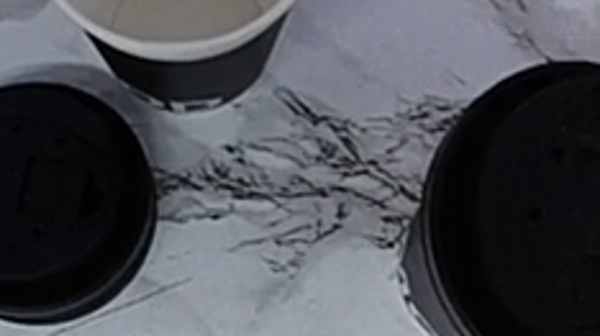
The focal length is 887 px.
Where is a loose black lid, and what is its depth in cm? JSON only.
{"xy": [34, 201], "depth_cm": 30.2}
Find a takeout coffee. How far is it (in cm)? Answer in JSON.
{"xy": [573, 222], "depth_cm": 20.5}
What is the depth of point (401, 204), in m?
0.327
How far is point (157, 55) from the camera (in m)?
0.240
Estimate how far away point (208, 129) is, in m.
0.339
